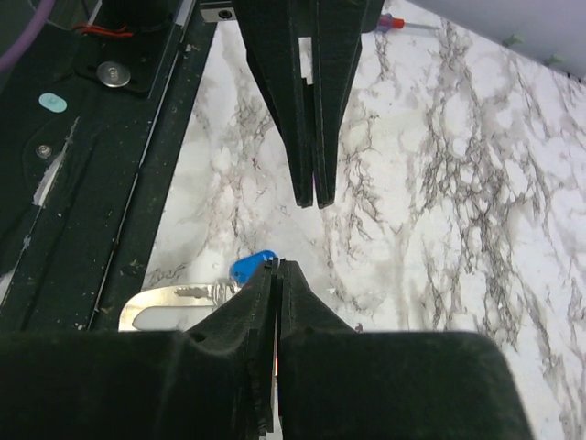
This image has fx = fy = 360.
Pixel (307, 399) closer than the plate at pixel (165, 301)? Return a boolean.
True
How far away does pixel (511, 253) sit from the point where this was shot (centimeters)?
Depth: 46.4 centimeters.
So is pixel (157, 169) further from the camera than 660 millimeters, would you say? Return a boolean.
False
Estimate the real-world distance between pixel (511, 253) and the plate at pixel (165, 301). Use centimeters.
About 42.4 centimeters.
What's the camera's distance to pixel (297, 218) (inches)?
I'd estimate 14.8 inches.
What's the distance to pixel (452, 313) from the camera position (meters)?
Looks like 0.402 meters.
